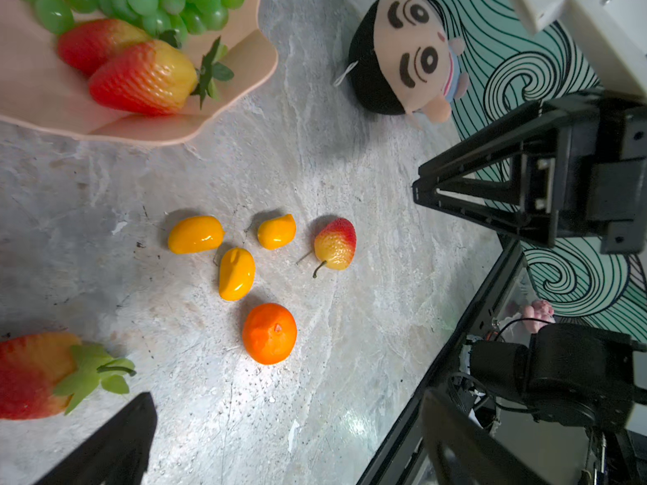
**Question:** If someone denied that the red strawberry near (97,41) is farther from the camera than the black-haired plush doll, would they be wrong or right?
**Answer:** Right

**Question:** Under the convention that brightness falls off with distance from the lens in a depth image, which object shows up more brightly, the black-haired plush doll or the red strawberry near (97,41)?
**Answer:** The red strawberry

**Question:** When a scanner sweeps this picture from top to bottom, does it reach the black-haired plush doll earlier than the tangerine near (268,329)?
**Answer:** Yes

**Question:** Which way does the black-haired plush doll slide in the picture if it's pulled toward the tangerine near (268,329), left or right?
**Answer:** Left

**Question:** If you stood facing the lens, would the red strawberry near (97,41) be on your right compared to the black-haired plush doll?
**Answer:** Yes

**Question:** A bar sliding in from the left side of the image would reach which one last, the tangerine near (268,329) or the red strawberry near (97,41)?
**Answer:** The tangerine

